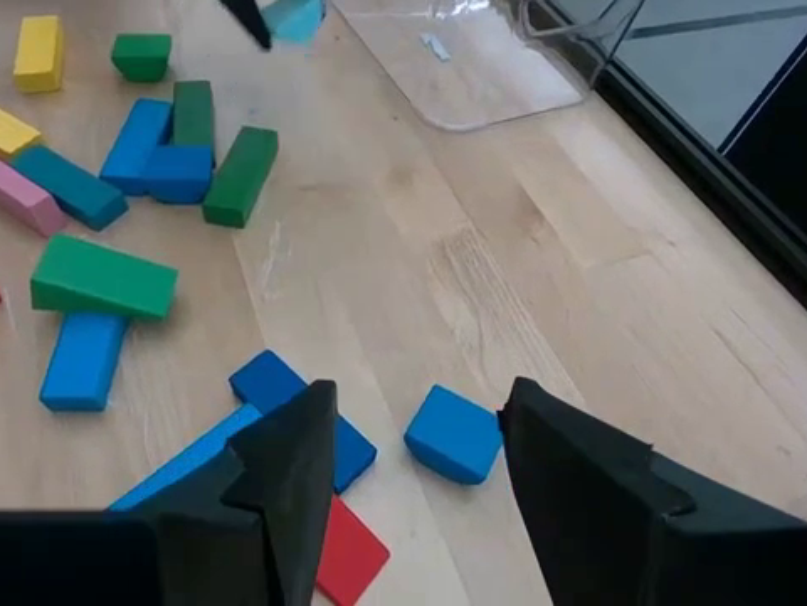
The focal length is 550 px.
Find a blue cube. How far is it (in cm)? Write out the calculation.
Location: (454, 431)
Edge pixels: (413, 415), (495, 458)
Span in pixels = √((495 − 413)² + (458 − 415)²) = 93 px
Physical span ≈ 3.9 cm
Depth = focal length × physical span / span in pixels = 550 × 3.9 / 93 = 23.1 cm
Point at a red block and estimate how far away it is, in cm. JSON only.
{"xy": [347, 552], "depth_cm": 21.5}
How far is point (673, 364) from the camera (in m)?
0.287
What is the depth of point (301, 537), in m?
0.075
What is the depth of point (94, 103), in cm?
37.7
